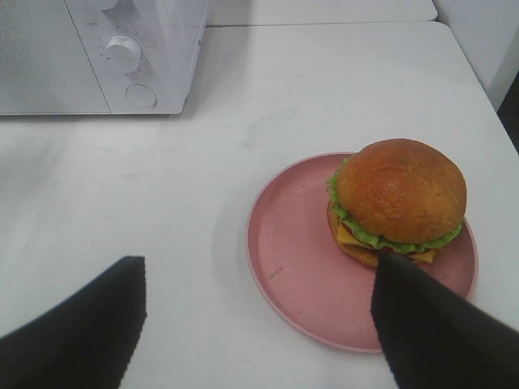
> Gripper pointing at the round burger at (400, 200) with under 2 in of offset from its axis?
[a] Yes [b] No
[b]
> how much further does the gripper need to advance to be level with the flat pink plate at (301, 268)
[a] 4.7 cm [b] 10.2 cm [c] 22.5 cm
[c]
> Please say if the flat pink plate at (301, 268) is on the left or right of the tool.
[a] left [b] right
[b]
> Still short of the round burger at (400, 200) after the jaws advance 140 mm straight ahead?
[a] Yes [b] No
[a]
